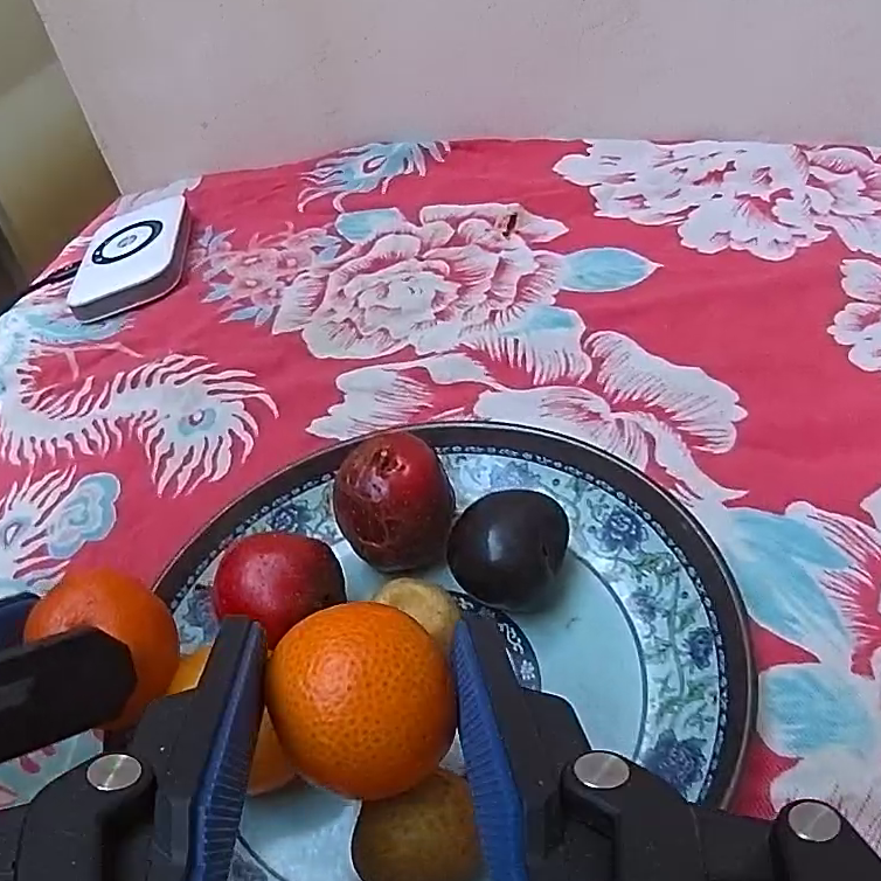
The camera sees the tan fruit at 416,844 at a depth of 11.2 cm.
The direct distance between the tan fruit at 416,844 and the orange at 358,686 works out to 3.6 cm.
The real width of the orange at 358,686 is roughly 2.8 cm.
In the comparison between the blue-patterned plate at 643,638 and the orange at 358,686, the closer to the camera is the orange.
